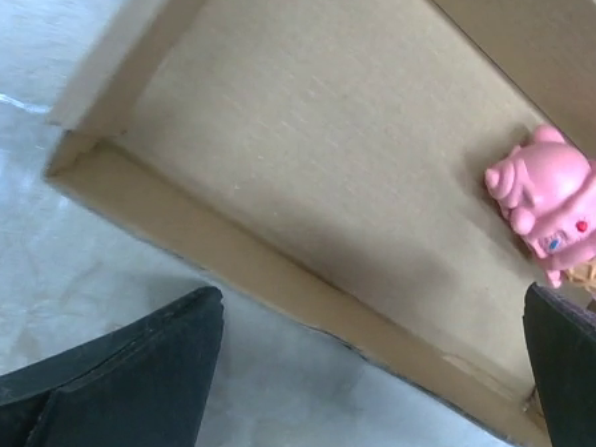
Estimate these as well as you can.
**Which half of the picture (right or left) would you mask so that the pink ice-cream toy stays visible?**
left

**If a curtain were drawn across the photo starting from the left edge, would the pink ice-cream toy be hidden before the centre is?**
no

